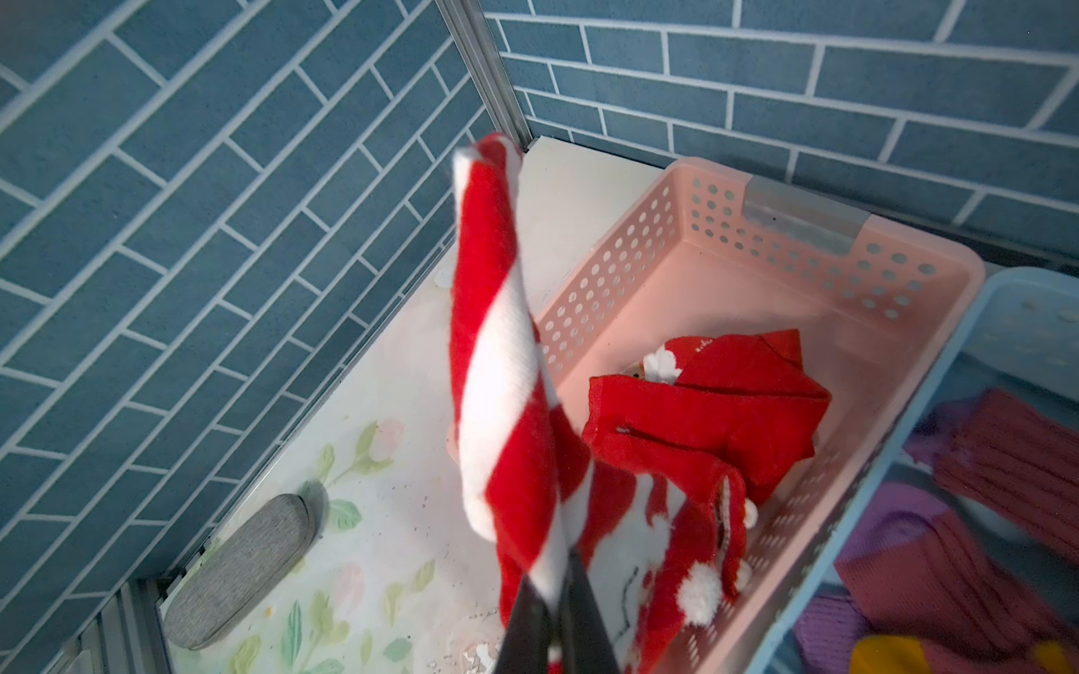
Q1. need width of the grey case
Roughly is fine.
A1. 6cm

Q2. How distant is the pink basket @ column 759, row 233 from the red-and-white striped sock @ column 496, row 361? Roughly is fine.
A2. 31cm

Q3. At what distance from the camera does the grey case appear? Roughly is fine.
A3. 36cm

